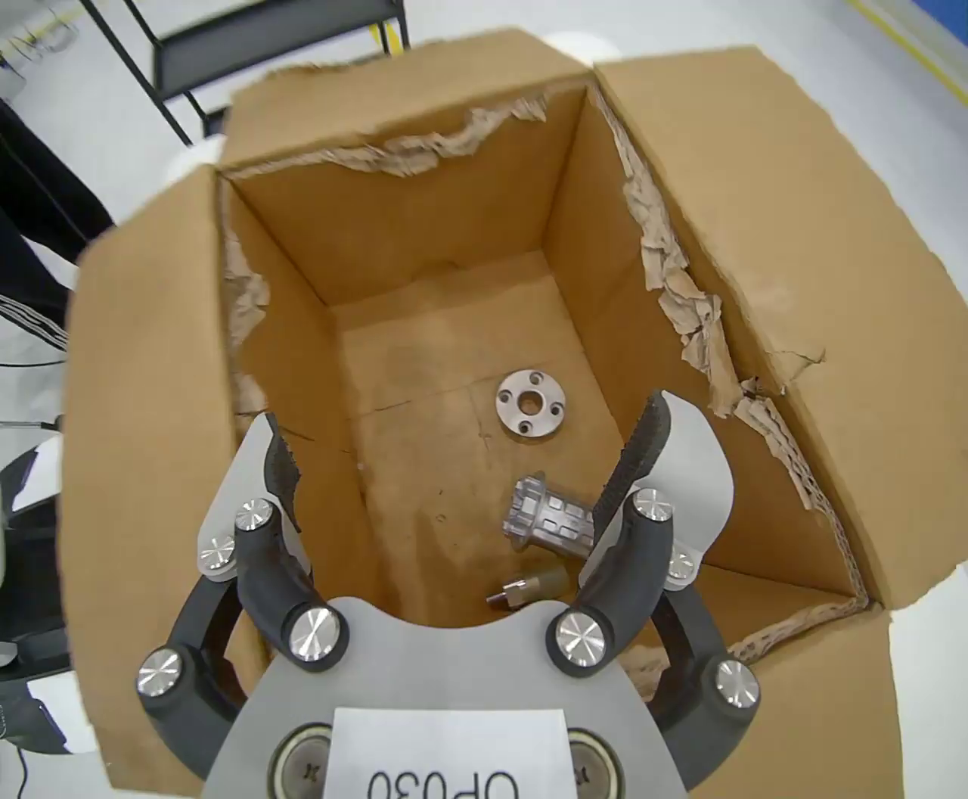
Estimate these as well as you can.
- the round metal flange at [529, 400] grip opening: 5.7 centimeters
